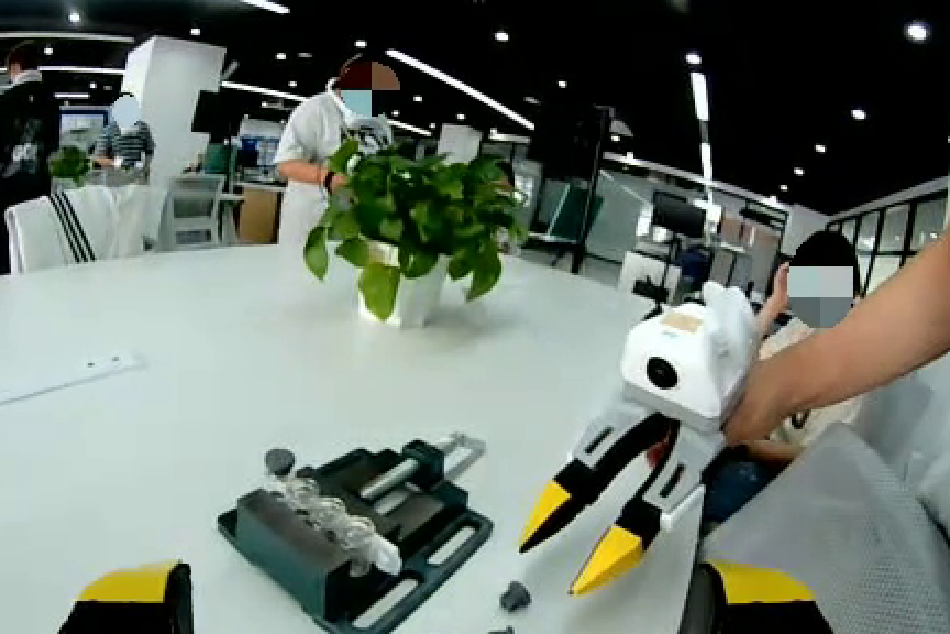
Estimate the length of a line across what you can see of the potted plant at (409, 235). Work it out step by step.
Actual size ≈ 28.6 cm
Edges: (318, 224), (497, 247)
Size in pixels = √((497 - 318)² + (247 - 224)²) = 180 px
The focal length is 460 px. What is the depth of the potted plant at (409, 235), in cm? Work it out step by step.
Distance = focal length × actual size / size in pixels = 460 × 28.6 / 180 = 73.1 cm
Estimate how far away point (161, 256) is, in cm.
97.9
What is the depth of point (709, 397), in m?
0.236
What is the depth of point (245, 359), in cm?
53.0
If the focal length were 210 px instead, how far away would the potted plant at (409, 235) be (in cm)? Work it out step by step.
Distance = focal length × actual size / size in pixels = 210 × 28.6 / 180 = 33.4 cm
